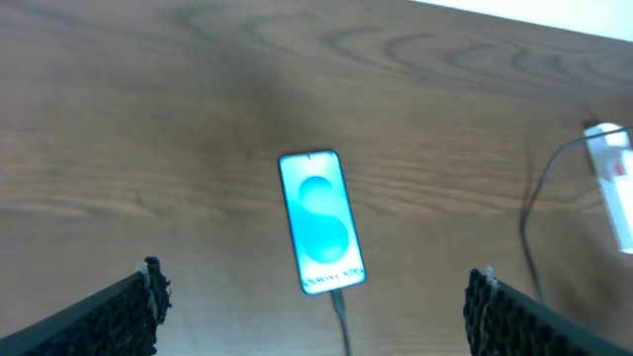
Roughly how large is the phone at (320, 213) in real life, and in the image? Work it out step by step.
Real span ≈ 15.7 cm
Edge pixels: (309, 154), (335, 289)
Apparent span = √((335 - 309)² + (289 - 154)²) = 137 px
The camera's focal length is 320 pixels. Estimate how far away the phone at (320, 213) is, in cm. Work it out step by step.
Distance = focal length × real span / apparent span = 320 × 15.7 / 137 = 36.7 cm
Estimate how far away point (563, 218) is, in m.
0.47
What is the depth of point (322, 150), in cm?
40.2
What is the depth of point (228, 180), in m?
0.36
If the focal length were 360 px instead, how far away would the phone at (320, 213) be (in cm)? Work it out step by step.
Distance = focal length × real span / apparent span = 360 × 15.7 / 137 = 41.3 cm
